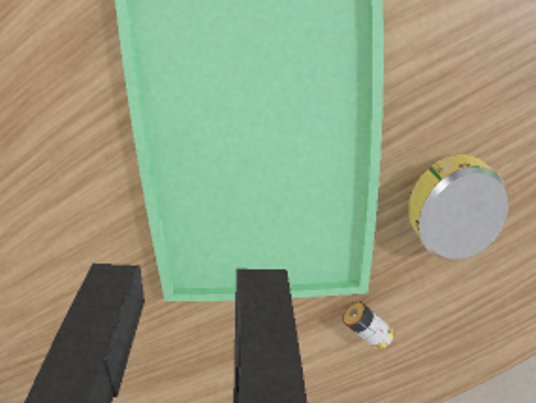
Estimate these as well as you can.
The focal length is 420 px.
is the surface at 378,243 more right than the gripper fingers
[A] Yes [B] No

A

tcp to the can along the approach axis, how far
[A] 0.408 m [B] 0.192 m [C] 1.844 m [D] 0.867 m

B

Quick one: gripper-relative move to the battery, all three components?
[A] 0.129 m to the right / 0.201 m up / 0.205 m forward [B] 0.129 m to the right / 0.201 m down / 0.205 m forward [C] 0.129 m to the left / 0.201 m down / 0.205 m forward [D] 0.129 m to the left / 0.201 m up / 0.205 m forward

B

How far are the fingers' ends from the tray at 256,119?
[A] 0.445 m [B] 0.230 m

B

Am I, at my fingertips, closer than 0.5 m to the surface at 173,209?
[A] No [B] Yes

B

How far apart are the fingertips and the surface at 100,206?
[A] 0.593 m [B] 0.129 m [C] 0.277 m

C

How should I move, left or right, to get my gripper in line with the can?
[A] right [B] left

A

